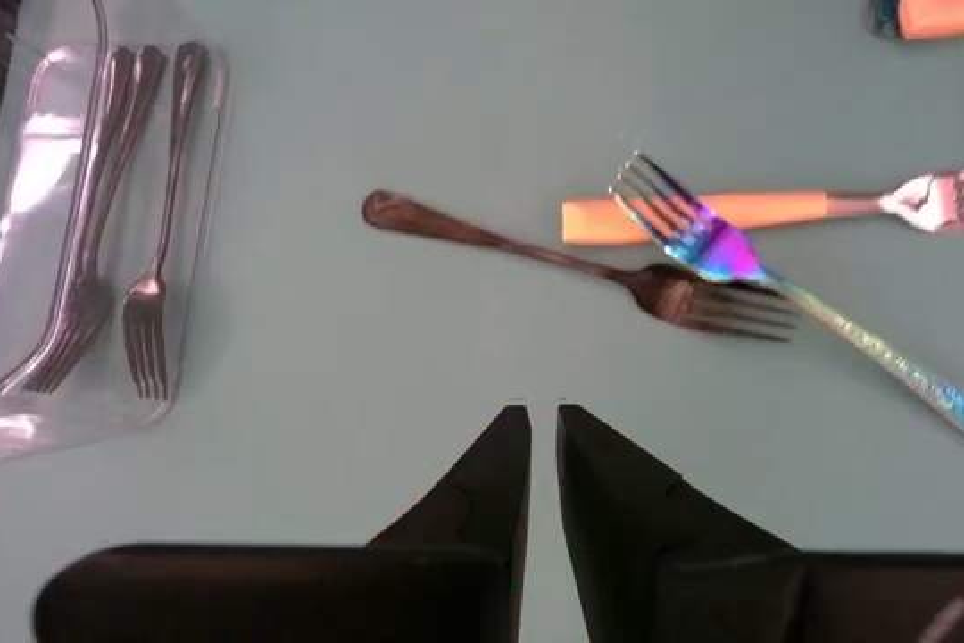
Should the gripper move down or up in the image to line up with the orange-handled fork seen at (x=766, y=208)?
up
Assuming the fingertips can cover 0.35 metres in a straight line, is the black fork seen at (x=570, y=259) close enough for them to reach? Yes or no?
yes
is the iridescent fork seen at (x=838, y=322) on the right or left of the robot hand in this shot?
right
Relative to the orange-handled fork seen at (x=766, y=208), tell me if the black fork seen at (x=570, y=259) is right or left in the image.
left
